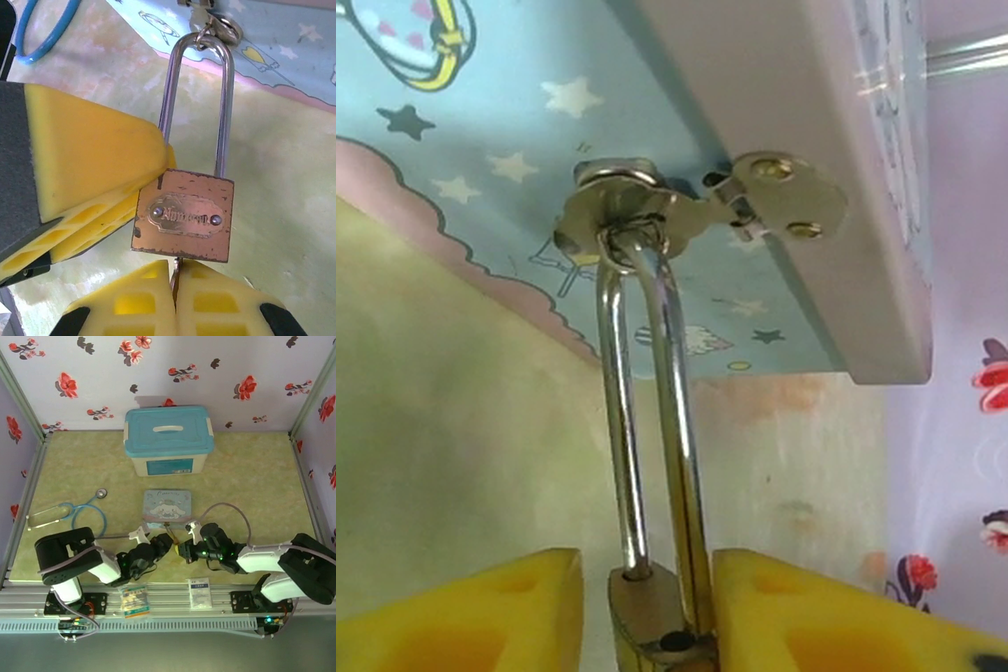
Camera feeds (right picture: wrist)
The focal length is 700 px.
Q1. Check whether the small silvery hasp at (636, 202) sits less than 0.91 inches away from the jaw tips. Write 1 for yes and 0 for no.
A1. 0

